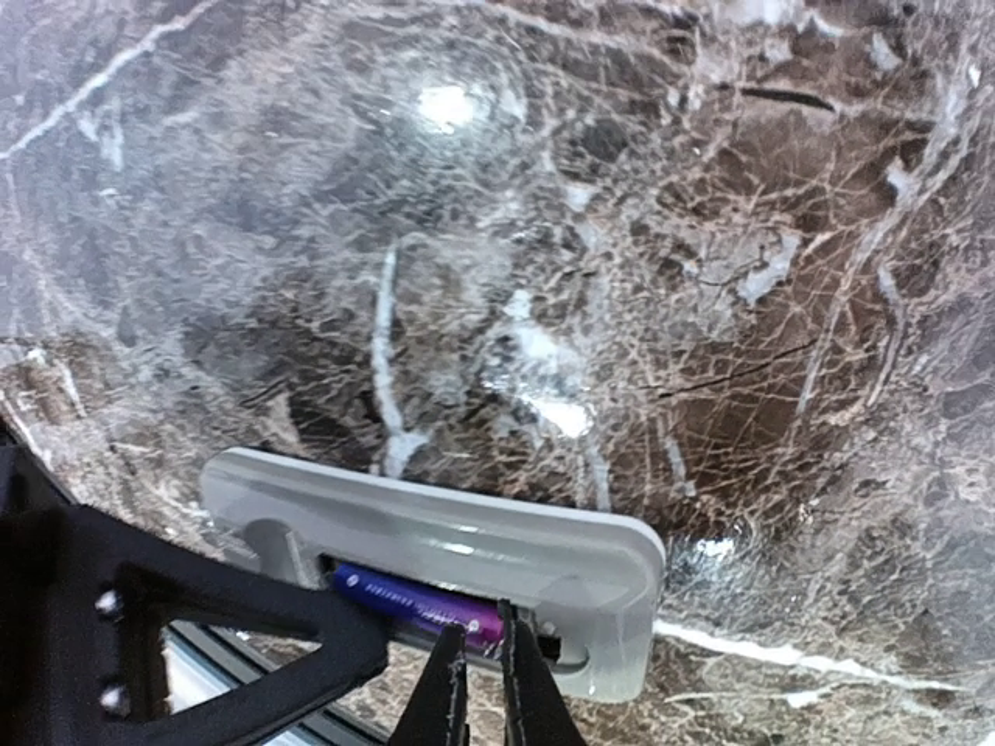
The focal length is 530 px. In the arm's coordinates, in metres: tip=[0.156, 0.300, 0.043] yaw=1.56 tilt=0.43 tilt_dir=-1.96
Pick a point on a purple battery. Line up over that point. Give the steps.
Purple battery: pixel (412, 602)
Where the gripper would land: (498, 621)
Offset right in the picture ≈ -0.020 m
Offset up in the picture ≈ -0.001 m
Picture right, in the arm's axes = (cos(yaw), sin(yaw)) = (cos(1.56), sin(1.56)) = (0.011, 1.000)
Picture up, in the arm's axes = (-sin(yaw), cos(yaw)) = (-1.000, 0.011)
Move = offset right × picture right + offset up × picture up = -0.020 × (0.011, 1.000) + (-0.001) × (-1.000, 0.011) = (0.001, -0.020) m
Goal = tip + move = (0.156, 0.300) + (0.001, -0.020) = (0.157, 0.280) m
Length of the move = √(0.001² + (-0.020)²) = 0.02002 m
Lined up before moving (within 0.02 m)? 0.02002 ≥ 0.02, so no
